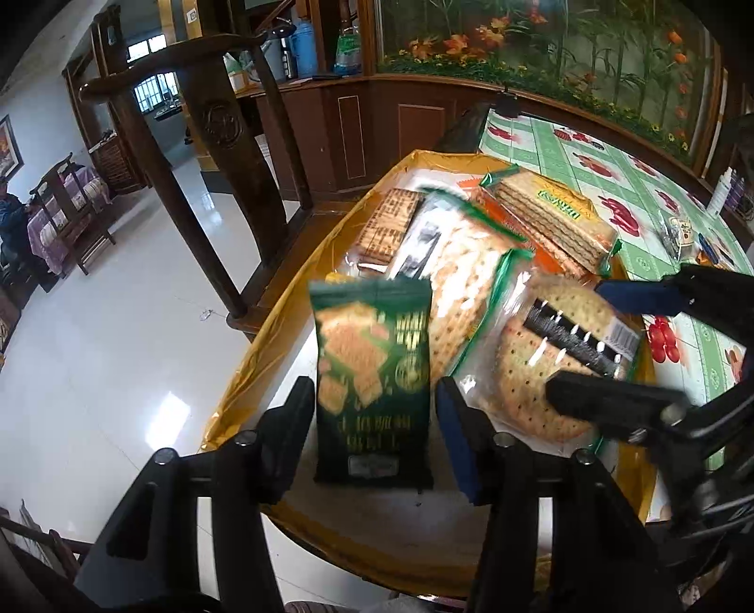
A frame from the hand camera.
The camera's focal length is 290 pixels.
Question: If I drag the dark wooden chair @ (226, 155) straight toward the dark green cracker packet @ (374, 376), which way does it move in the image, right or left?
Answer: right

Question: If the dark wooden chair @ (226, 155) should be pushed toward the dark green cracker packet @ (374, 376), do the fingers go on its left or right side in the camera image?
Answer: left

Question: If a depth cutoff kept only the closer of the dark wooden chair @ (226, 155) and the dark green cracker packet @ (374, 376), would the dark wooden chair @ (226, 155) be cut out?
Answer: yes

Question: Using a depth slice that isolates whichever of the dark green cracker packet @ (374, 376) and the dark wooden chair @ (226, 155) is nearer, would the slice exclude the dark wooden chair @ (226, 155)?
Answer: yes

